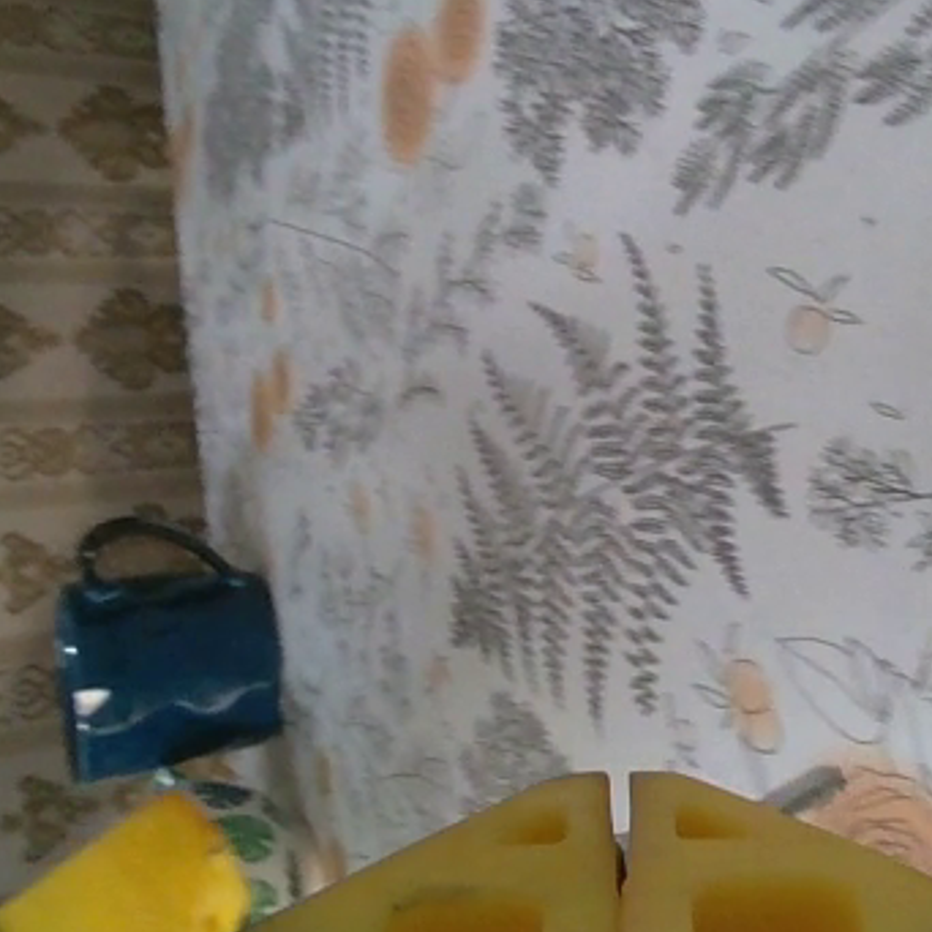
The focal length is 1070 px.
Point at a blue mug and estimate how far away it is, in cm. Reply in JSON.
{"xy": [167, 660], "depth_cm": 44.7}
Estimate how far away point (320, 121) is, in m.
0.388
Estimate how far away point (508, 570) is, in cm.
27.8
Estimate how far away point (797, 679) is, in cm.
18.4
